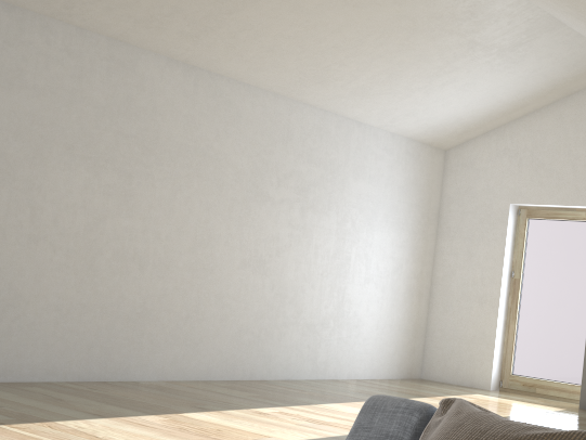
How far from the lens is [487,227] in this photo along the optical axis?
36.1 feet

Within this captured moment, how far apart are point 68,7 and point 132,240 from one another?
1.93 metres

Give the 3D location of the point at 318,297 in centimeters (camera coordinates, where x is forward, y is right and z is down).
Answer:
(1003, 27, 80)

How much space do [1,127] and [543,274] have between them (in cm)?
599

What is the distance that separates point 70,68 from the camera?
7.89 meters

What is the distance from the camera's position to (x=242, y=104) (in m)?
9.17

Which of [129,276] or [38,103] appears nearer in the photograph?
[38,103]

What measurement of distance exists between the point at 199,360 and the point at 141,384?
2.59 feet

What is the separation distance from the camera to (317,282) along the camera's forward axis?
1001cm

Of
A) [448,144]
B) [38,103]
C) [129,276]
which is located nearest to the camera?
[38,103]

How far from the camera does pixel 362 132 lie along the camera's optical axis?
34.2 ft

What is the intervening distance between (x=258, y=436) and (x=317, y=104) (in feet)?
15.0

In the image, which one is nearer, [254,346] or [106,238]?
[106,238]

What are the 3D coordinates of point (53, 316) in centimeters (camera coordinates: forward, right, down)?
(786, -183, 76)

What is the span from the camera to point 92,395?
7306 mm

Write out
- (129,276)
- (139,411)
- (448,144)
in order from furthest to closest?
(448,144), (129,276), (139,411)

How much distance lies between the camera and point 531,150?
10.7 m

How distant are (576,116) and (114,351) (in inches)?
218

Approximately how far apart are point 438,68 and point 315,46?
4.67 feet

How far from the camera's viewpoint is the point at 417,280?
11.3m

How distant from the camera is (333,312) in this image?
401 inches

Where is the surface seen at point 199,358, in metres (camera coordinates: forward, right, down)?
(8.92, -0.83, 1.25)

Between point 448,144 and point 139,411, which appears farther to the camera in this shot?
point 448,144
